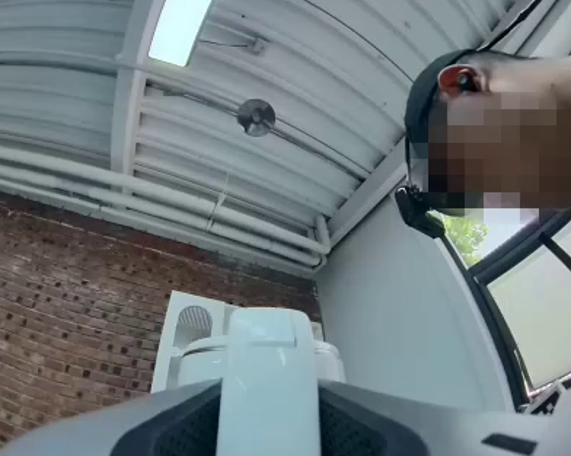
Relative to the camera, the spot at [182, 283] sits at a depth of 4.9 ft.
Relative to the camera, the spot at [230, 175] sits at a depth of 6.0 ft.
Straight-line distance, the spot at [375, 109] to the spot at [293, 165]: 2.5 ft.
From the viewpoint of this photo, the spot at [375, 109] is 5.2 ft away.
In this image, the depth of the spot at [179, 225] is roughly 5.4 ft.
